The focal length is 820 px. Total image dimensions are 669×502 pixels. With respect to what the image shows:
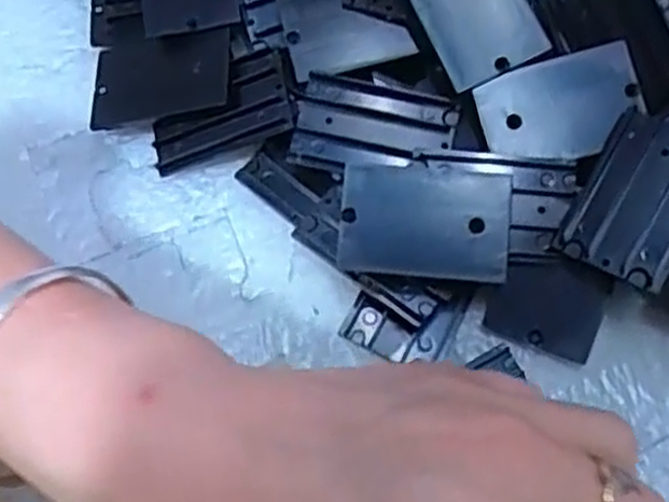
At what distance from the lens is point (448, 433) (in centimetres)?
17.6

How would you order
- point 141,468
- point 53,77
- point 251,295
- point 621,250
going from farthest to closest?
point 53,77, point 251,295, point 621,250, point 141,468

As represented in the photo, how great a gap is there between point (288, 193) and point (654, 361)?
0.139 metres

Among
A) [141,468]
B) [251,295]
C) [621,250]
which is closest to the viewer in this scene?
[141,468]

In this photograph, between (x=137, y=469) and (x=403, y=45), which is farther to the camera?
(x=403, y=45)

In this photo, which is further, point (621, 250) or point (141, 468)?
point (621, 250)

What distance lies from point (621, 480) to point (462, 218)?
4.14 inches

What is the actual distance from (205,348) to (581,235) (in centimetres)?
13.3

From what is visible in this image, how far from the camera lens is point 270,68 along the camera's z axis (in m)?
0.301

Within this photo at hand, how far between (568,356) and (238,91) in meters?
0.148

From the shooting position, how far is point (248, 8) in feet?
1.016

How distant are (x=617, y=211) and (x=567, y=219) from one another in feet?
0.056

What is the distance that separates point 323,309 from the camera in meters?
0.289

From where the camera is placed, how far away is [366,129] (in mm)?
286

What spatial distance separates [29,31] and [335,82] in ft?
0.428

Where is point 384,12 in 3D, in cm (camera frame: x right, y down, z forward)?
(1.8, -8.8, 29.9)

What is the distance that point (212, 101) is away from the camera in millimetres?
301

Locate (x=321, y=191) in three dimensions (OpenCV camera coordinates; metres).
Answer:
(-0.005, -0.021, 0.292)

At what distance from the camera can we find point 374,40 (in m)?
0.297

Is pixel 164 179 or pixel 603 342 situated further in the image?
pixel 164 179

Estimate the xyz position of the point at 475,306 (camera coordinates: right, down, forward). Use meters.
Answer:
(0.048, 0.019, 0.282)

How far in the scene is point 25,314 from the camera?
19.1 centimetres

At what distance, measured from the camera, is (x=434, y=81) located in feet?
0.994
